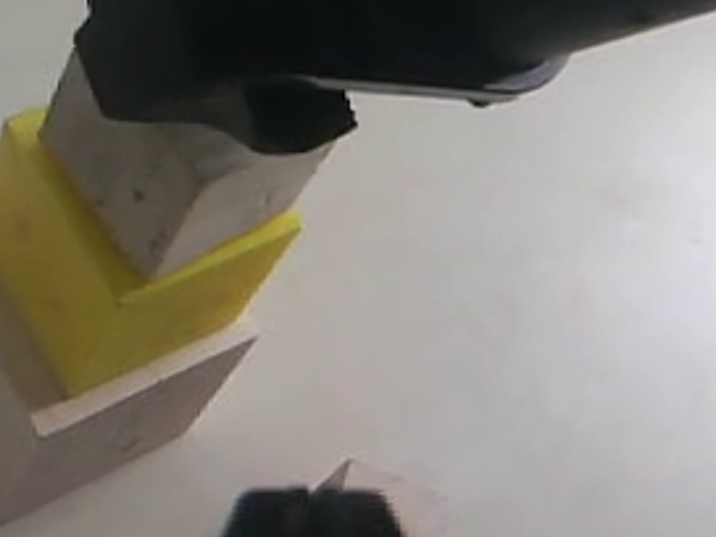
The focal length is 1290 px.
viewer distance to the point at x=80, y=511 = 0.43 meters
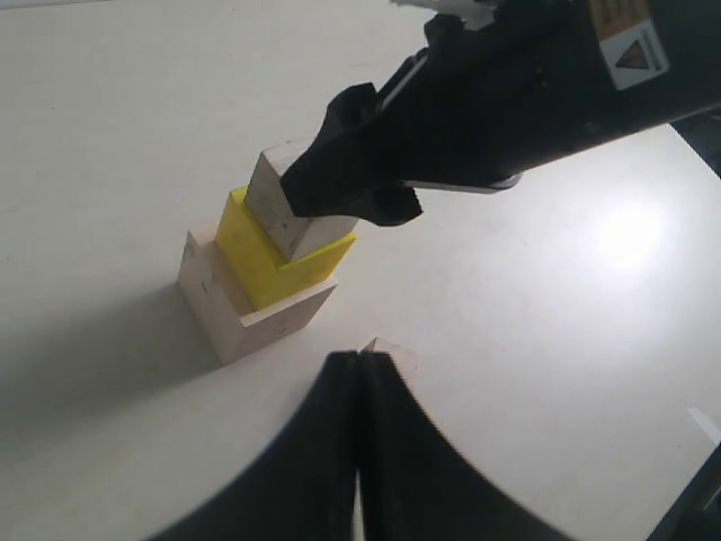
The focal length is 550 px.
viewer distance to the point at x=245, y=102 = 0.57 meters
